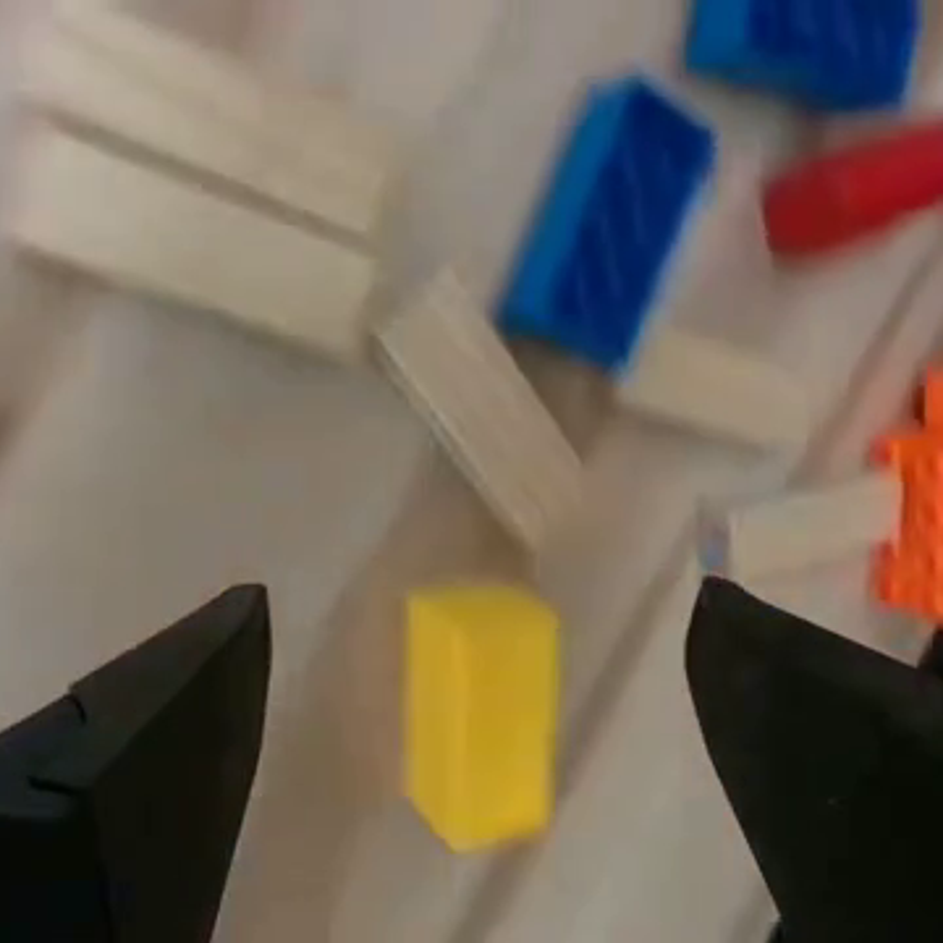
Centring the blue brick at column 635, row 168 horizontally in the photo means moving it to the left.
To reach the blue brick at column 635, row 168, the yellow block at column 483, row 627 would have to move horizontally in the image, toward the right.
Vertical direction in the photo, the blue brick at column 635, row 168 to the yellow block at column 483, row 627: down.
